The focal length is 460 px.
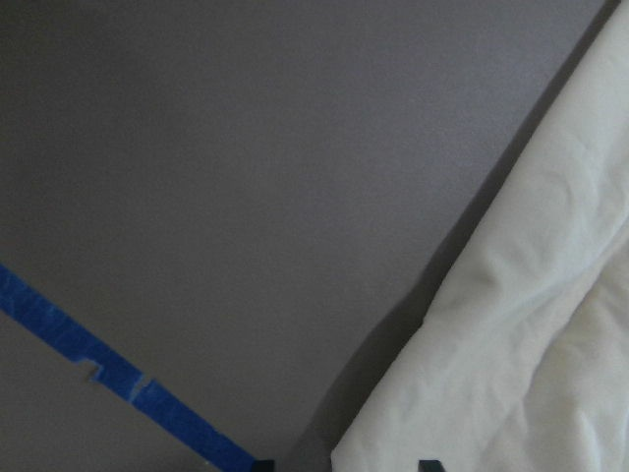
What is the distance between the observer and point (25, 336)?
0.139 metres

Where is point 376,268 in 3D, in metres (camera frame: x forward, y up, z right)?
(0.180, -0.012, 0.024)

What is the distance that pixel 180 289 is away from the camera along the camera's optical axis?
0.154 metres

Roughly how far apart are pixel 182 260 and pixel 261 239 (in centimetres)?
2.8

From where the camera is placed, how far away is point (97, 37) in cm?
13.8

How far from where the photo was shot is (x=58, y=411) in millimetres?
144

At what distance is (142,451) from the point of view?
155 mm

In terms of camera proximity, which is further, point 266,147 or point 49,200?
point 266,147

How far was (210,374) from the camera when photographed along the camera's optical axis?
161 millimetres

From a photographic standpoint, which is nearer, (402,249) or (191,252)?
(191,252)

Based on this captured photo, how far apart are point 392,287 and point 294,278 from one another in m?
0.042

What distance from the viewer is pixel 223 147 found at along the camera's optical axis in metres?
0.154

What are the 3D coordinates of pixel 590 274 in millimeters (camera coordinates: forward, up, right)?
(220, -17, 133)

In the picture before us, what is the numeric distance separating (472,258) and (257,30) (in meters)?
0.123

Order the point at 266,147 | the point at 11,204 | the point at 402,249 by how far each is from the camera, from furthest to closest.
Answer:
the point at 402,249, the point at 266,147, the point at 11,204

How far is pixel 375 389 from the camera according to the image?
0.184 metres

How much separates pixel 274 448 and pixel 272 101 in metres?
0.127

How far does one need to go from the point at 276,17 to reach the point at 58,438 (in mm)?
156

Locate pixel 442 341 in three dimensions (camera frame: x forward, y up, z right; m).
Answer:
(0.190, -0.043, 0.053)

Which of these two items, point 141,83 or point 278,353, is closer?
point 141,83

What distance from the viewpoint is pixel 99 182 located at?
142 millimetres

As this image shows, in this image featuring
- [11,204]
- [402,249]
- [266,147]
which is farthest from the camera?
[402,249]

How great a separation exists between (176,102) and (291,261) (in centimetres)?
6.6
